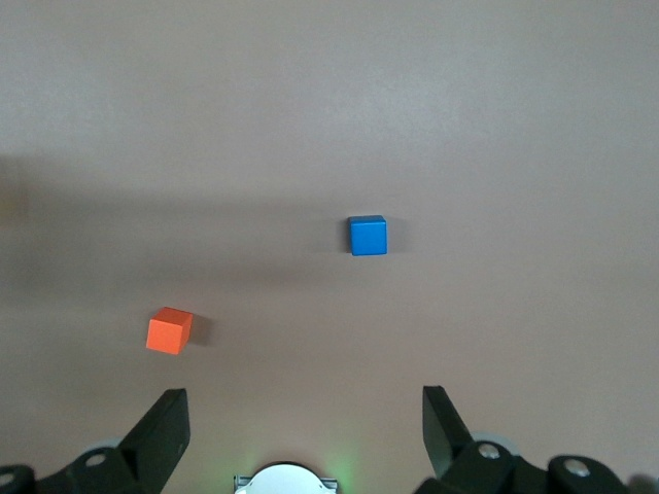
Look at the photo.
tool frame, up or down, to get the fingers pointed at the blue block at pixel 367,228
Up
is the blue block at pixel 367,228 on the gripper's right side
Yes
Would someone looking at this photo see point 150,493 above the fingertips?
No
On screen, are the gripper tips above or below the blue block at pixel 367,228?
Below
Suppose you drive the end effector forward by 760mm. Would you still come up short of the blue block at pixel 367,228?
No
